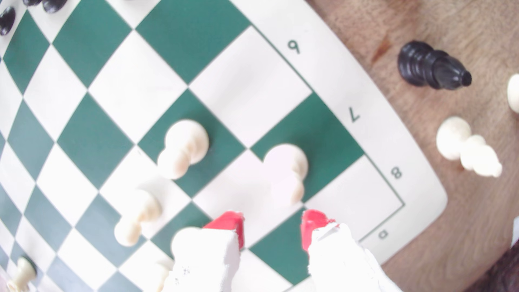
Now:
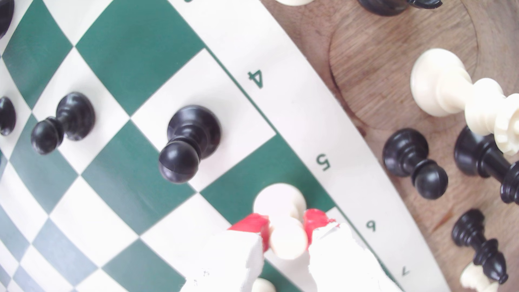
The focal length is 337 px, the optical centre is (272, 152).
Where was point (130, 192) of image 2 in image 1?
[84, 46]
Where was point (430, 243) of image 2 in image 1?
[375, 80]
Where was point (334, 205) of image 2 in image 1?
[249, 25]
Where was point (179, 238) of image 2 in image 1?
[118, 82]
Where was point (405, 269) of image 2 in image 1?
[352, 112]
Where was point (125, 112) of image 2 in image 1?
out of view
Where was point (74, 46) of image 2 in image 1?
out of view
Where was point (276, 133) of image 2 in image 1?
out of view
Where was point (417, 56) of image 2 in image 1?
out of view
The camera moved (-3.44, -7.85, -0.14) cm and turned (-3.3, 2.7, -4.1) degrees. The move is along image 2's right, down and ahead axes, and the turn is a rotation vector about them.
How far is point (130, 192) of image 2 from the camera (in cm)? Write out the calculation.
In image 1: (84, 46)
Lens distortion: too large to triangulate
Depth by eye ≈ 11.8 cm
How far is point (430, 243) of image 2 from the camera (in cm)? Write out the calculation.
In image 1: (375, 80)
Lens distortion: too large to triangulate
Depth by eye ≈ 13.5 cm
